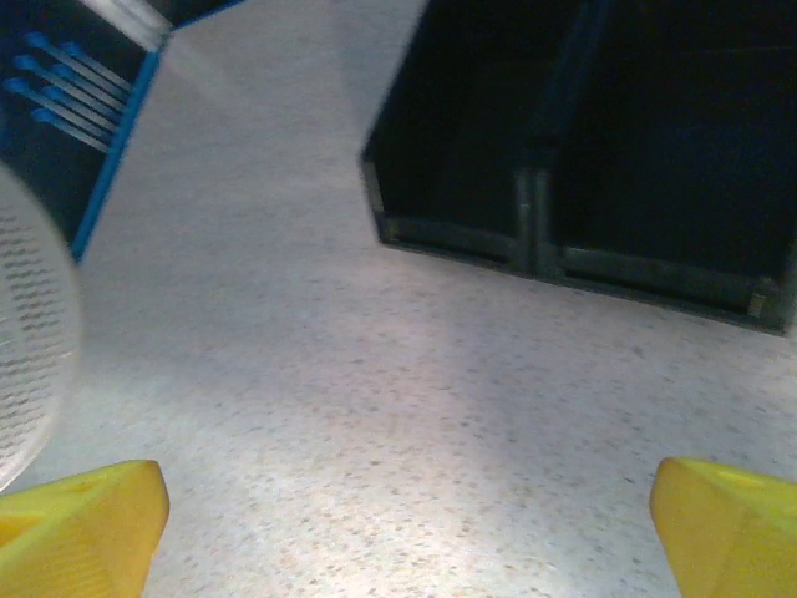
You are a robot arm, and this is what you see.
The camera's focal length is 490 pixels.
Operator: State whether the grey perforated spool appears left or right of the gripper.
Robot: left
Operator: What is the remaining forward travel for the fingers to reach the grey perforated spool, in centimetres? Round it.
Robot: ~10 cm
